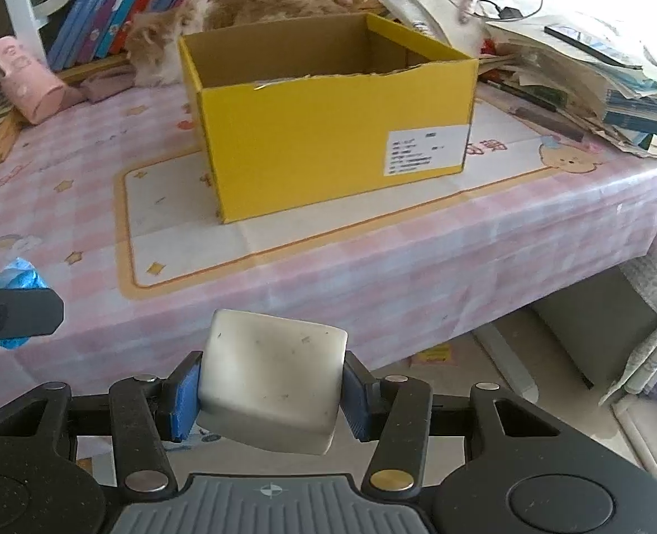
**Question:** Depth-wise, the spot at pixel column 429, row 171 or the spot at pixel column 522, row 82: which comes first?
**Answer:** spot at pixel column 429, row 171

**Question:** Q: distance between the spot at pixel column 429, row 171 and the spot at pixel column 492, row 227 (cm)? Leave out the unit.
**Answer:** 7.8

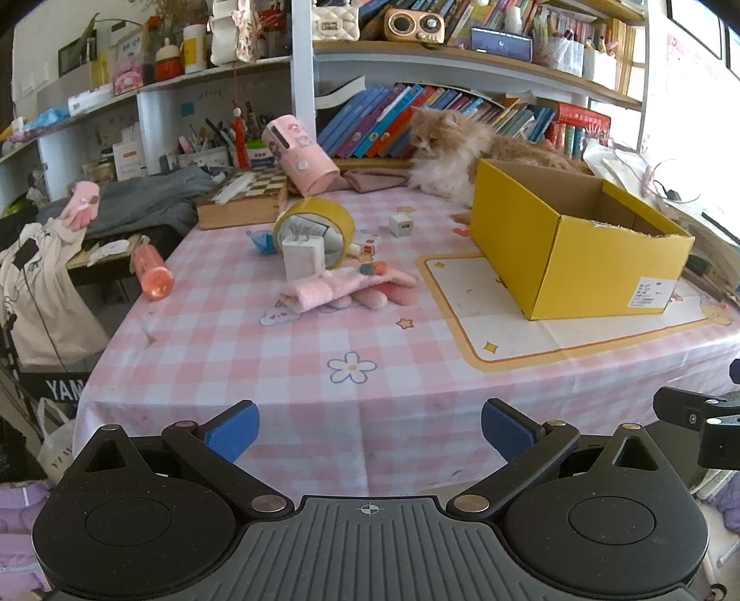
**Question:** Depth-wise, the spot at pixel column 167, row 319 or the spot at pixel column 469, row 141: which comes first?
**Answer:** spot at pixel column 167, row 319

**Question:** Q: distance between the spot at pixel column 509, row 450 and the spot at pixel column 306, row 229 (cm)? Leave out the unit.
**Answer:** 31.5

